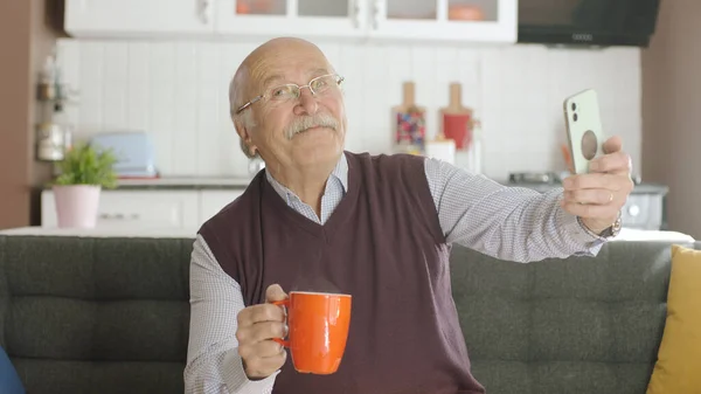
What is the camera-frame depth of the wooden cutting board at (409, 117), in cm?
421.5
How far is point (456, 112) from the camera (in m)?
4.203
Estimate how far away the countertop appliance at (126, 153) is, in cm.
402.3
